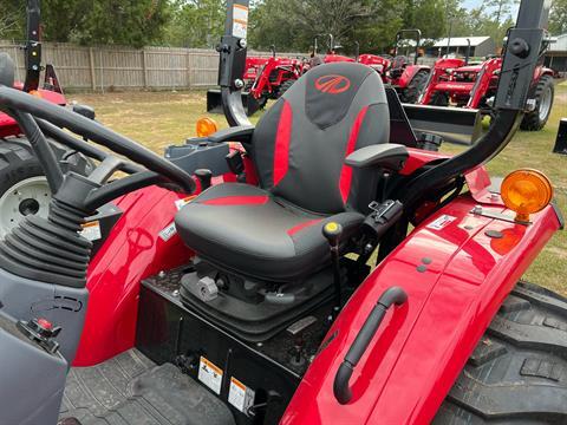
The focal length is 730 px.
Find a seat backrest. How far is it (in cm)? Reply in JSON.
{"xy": [323, 138], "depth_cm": 213.4}
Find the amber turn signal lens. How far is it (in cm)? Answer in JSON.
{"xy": [526, 193], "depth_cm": 170.6}
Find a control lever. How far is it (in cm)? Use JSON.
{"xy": [333, 244], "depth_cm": 165.9}
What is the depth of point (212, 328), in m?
1.831
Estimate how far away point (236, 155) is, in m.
2.292
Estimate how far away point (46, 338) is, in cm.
137.7
